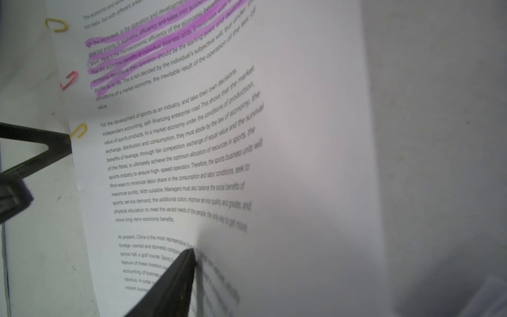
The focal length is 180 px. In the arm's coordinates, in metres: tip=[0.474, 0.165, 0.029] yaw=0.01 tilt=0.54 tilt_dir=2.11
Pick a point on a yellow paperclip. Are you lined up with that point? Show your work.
Yellow paperclip: pixel (50, 19)
Where the gripper would land: (253, 248)
Offset right in the image ≈ -0.177 m
Offset up in the image ≈ 0.161 m
Image right, in the arm's axes = (cos(yaw), sin(yaw)) = (cos(0.01), sin(0.01)) = (1.000, 0.010)
Image up, in the arm's axes = (-sin(yaw), cos(yaw)) = (-0.010, 1.000)
Move = offset right · image right + offset up · image up = -0.177 · (1.000, 0.010) + 0.161 · (-0.010, 1.000) = (-0.179, 0.159) m
Target = tip + move = (0.474, 0.165) + (-0.179, 0.159) = (0.295, 0.324) m
Distance to move = √((-0.179)² + 0.159²) = 0.239 m
Lined up (within 0.02 m)? 0.239 ≥ 0.02, so no
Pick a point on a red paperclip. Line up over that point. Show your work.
Red paperclip: pixel (73, 73)
Where the gripper would land: (253, 248)
Offset right in the image ≈ -0.153 m
Offset up in the image ≈ 0.116 m
Image right, in the arm's axes = (cos(yaw), sin(yaw)) = (cos(0.01), sin(0.01)) = (1.000, 0.010)
Image up, in the arm's axes = (-sin(yaw), cos(yaw)) = (-0.010, 1.000)
Move = offset right · image right + offset up · image up = -0.153 · (1.000, 0.010) + 0.116 · (-0.010, 1.000) = (-0.154, 0.114) m
Target = tip + move = (0.474, 0.165) + (-0.154, 0.114) = (0.320, 0.279) m
Distance to move = √((-0.154)² + 0.114²) = 0.192 m
Lined up before the move (within 0.02 m)? 0.192 ≥ 0.02, so no
